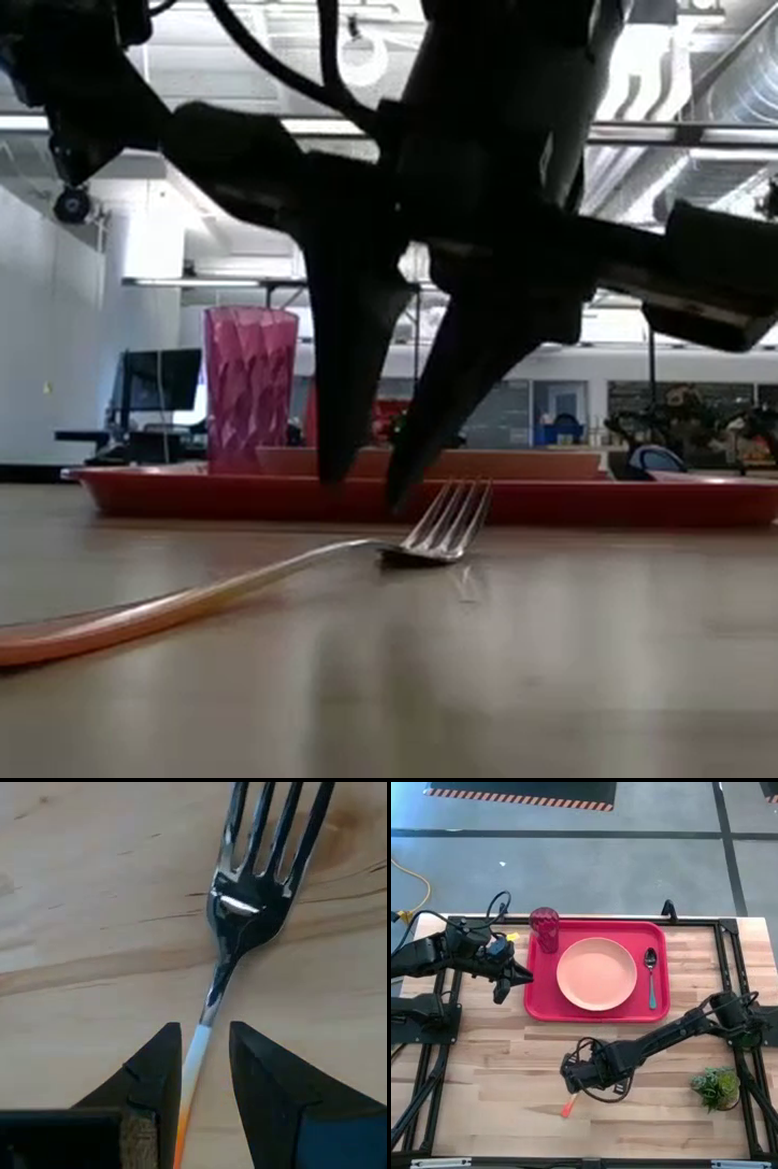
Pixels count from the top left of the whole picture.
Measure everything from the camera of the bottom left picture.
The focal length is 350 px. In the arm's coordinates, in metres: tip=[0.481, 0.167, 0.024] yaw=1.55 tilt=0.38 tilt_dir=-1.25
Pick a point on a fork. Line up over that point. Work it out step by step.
Fork: pixel (249, 890)
Where the gripper would land: (228, 994)
Gap right in the picture ≈ 0.005 m
Gap up in the picture ≈ 0.040 m
Picture right, in the arm's axes = (cos(yaw), sin(yaw)) = (cos(1.55), sin(1.55)) = (0.021, 1.000)
Picture up, in the arm's axes = (-sin(yaw), cos(yaw)) = (-1.000, 0.021)
Move = gap right × picture right + gap up × picture up = 0.005 × (0.021, 1.000) + 0.040 × (-1.000, 0.021) = (-0.040, 0.006) m
Target = tip + move = (0.481, 0.167) + (-0.040, 0.006) = (0.441, 0.173) m
Length of the move = √((-0.040)² + 0.006²) = 0.040 m
Lined up already (within 0.02 m)? 0.040 ≥ 0.02, so no
